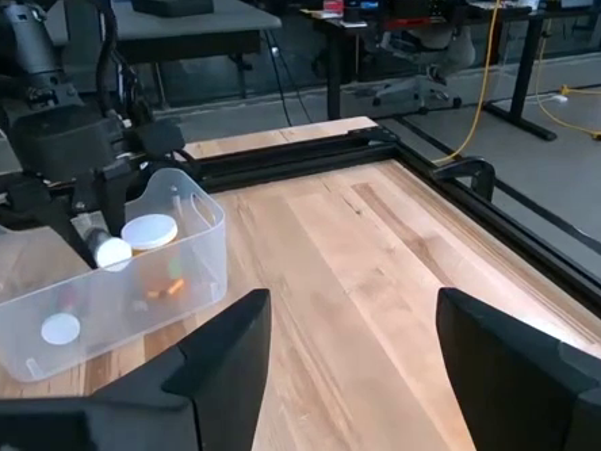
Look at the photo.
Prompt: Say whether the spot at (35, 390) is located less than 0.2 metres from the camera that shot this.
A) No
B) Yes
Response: A) No

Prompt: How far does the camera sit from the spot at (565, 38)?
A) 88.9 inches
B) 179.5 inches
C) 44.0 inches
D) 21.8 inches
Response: B) 179.5 inches

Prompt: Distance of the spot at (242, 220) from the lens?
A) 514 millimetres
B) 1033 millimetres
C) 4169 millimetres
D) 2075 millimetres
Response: A) 514 millimetres

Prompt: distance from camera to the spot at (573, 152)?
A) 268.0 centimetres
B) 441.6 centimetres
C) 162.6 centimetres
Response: A) 268.0 centimetres

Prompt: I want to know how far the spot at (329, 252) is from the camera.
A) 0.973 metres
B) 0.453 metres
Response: B) 0.453 metres

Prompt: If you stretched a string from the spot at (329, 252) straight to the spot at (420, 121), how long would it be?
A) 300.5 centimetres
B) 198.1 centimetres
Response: A) 300.5 centimetres

